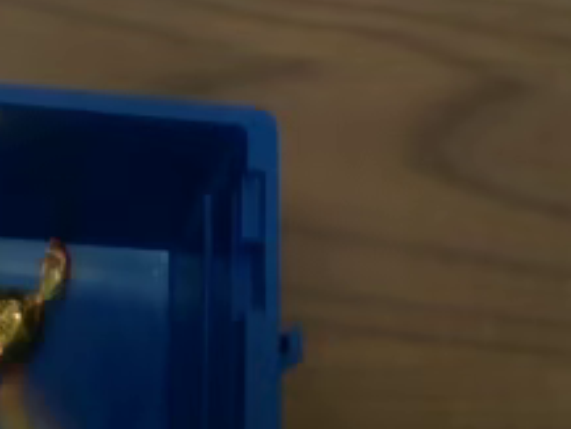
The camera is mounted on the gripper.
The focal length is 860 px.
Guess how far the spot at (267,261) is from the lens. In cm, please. 18.1cm
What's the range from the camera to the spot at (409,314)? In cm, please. 28.1cm
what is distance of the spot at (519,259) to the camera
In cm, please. 30.1cm
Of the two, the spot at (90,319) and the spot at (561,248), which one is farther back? the spot at (561,248)
